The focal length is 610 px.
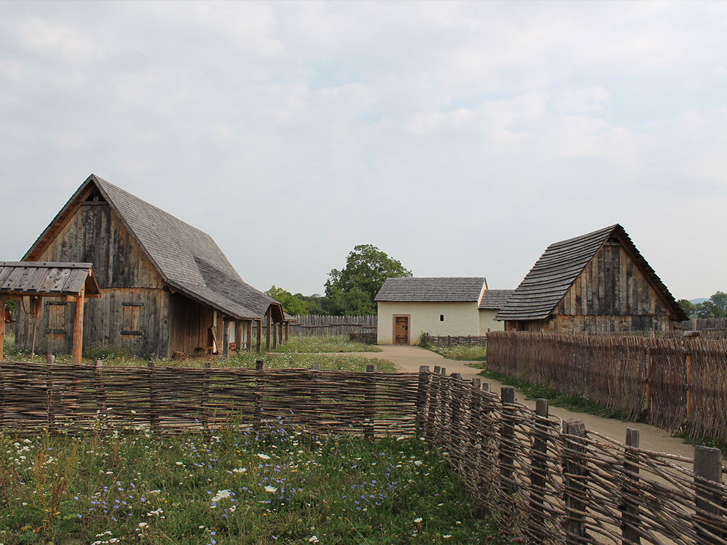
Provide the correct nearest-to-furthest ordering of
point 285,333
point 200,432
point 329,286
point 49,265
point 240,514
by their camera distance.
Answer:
point 240,514 → point 200,432 → point 49,265 → point 285,333 → point 329,286

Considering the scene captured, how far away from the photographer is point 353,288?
69.2m

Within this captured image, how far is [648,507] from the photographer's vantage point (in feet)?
11.0

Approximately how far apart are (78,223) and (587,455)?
844 inches

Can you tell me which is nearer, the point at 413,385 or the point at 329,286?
the point at 413,385

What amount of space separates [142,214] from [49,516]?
2048 centimetres

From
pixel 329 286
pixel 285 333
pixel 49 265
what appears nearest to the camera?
pixel 49 265

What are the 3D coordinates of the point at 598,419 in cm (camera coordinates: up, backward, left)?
(-263, -1089, -418)

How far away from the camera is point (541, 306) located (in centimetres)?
2010

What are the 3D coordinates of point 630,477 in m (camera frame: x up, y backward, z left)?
(-1.17, -3.49, -1.52)

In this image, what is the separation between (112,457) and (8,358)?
48.8 ft

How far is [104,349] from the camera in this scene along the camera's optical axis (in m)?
21.0

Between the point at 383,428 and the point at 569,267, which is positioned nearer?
the point at 383,428

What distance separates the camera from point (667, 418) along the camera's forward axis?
9736 mm

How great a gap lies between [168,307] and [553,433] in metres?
18.6

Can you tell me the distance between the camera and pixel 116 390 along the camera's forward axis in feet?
27.0

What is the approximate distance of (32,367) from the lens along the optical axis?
328 inches

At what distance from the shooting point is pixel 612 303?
1962 centimetres

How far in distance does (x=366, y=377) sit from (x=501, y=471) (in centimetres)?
324

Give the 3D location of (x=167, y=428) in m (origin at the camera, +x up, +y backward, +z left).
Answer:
(-2.11, -8.12, 2.65)

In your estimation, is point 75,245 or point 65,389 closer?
point 65,389

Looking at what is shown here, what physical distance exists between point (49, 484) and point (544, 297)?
17200mm

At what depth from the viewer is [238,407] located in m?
8.16
